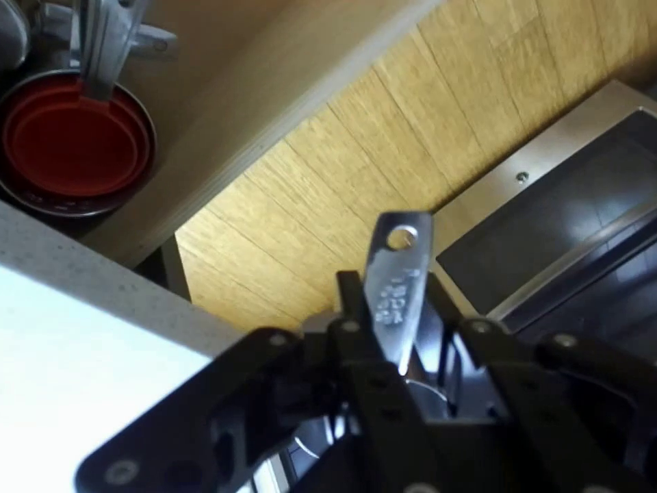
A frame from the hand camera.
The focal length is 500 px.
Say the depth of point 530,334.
150.2 cm
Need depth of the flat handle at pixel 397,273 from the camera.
15.5 cm
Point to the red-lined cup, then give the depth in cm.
72,150, 24.7 cm
